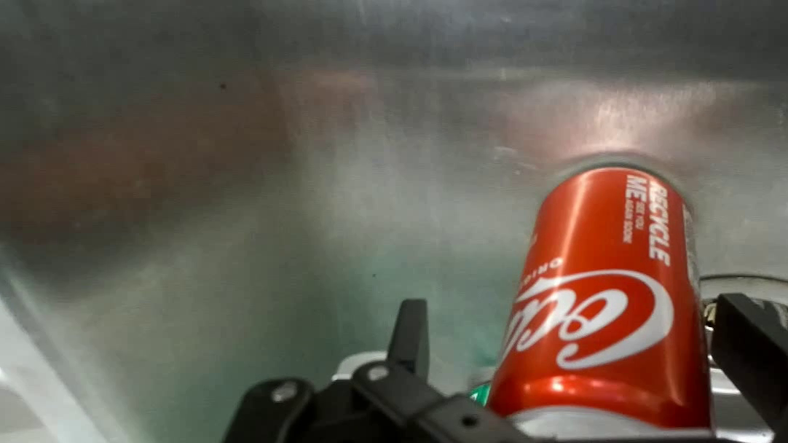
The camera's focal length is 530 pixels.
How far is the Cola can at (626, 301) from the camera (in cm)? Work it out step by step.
Physical span ≈ 5.1 cm
Endpoints: (513, 304), (698, 300)
Apparent span = √((698 − 513)² + (304 − 300)²) = 185 px
Distance from the camera = focal length × physical span ÷ apparent span = 530 × 5.1 ÷ 185 = 14.6 cm
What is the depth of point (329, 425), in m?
0.105
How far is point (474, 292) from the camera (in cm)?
23.9
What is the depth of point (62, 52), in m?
0.105
